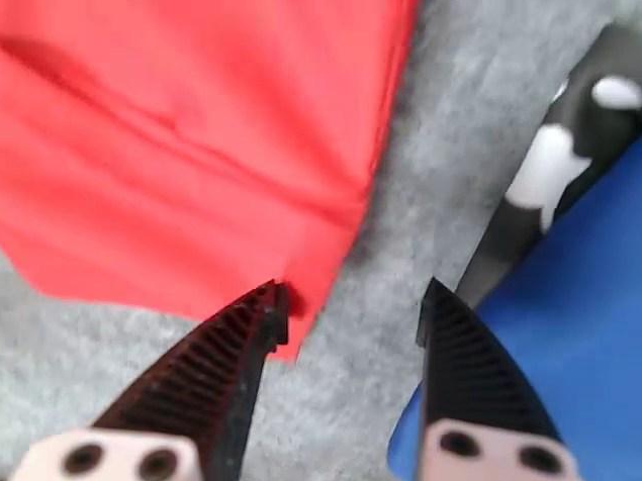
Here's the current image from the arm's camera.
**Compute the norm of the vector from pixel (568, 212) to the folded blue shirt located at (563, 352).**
Just about 3.7cm.

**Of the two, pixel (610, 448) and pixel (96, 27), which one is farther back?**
Looks like pixel (610, 448).

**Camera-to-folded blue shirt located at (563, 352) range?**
The camera is 12.2cm from the folded blue shirt located at (563, 352).

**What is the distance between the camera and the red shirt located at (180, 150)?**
Close to 13.5cm.

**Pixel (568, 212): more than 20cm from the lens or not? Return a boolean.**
false

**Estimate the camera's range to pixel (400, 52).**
11.4cm or so.

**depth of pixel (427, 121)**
It's 12.9cm away.

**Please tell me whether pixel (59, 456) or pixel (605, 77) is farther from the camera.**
Pixel (605, 77) is the farther one.

